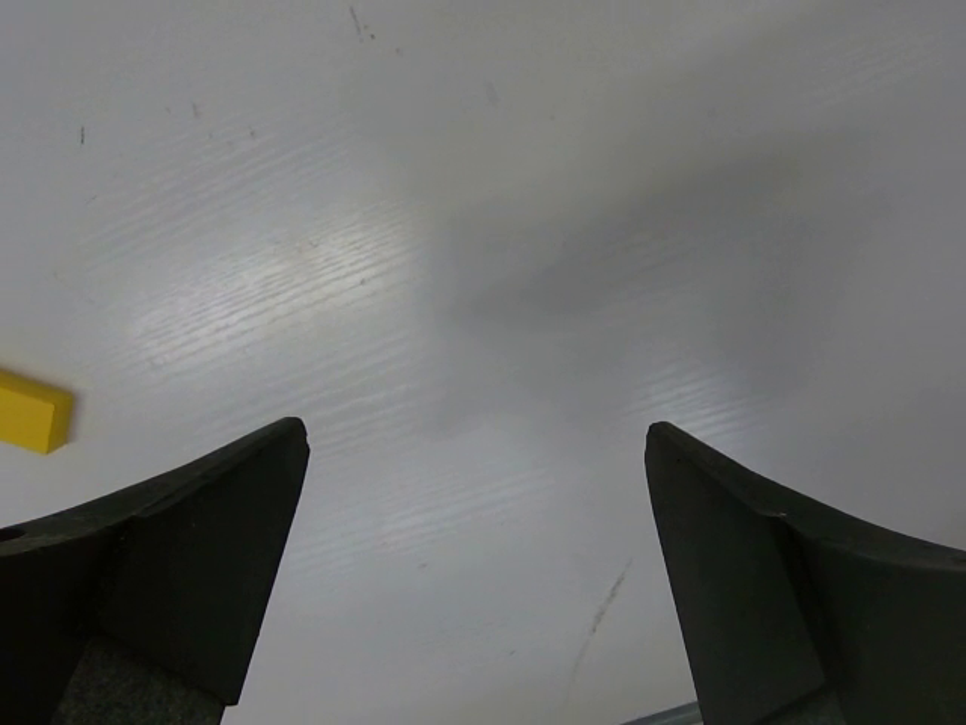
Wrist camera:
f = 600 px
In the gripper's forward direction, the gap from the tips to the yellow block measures 2 in.
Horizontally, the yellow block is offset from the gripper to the left.
